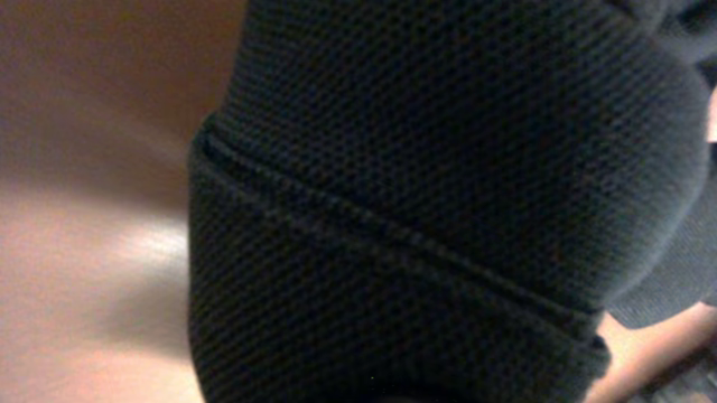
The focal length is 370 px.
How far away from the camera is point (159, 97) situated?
3.54 inches

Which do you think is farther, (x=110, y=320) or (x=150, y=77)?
(x=110, y=320)

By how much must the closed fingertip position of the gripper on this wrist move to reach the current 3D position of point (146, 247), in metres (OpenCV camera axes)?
(-0.062, -0.020, 0.010)

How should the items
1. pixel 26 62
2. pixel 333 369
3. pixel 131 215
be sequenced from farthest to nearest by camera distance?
pixel 131 215 → pixel 26 62 → pixel 333 369

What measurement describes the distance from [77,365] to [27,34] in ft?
0.317

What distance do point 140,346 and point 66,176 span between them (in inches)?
2.42

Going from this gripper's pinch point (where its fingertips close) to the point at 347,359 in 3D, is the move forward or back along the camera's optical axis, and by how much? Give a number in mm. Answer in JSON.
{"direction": "back", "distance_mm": 41}

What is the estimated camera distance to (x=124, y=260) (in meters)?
0.104

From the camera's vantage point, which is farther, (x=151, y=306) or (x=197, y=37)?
(x=151, y=306)

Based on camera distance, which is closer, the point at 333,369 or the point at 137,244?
the point at 333,369

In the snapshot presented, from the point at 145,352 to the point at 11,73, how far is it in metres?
0.089

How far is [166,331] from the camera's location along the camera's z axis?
0.120m

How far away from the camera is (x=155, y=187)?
9.9cm

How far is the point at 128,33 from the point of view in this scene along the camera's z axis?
0.269ft

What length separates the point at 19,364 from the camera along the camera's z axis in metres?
0.106

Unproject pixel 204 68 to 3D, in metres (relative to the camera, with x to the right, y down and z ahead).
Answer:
(-0.039, -0.034, 0.091)

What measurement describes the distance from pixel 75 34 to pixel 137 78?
0.014 metres

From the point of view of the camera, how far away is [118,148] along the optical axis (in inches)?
3.59

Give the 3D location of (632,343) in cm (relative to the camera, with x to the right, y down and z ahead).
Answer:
(20.9, 10.9, 27.8)

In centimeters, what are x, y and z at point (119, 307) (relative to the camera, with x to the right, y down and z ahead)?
(-7.4, 3.2, 11.0)

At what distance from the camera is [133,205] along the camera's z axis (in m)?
0.099

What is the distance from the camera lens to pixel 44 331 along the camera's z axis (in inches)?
4.12

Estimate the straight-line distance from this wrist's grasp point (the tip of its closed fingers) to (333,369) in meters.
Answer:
0.041

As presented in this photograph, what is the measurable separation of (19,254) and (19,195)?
0.67 inches

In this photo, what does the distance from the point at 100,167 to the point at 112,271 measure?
0.032 metres

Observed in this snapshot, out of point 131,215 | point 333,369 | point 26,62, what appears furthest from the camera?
point 131,215
